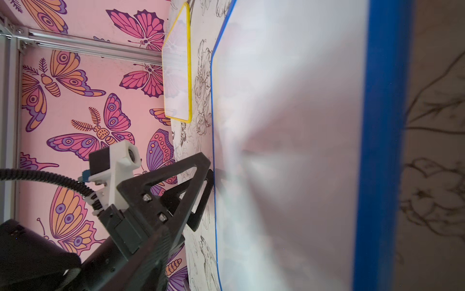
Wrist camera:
### What forward advance puts the fingertips level with the yellow-rimmed whiteboard at pixel x=176, y=46?
371 mm.

### Still short of the blue-rimmed whiteboard at pixel x=309, y=62 after the jaws advance 25 mm straight ahead?
yes

### If I want the fingers aimed exactly at the yellow-rimmed whiteboard at pixel x=176, y=46, how do I shift them without going forward?
125 mm left and 104 mm up in the gripper frame.

### Which horizontal and vertical shift centers the end effector on the blue-rimmed whiteboard at pixel x=309, y=62?
Move the gripper 51 mm right and 84 mm up.

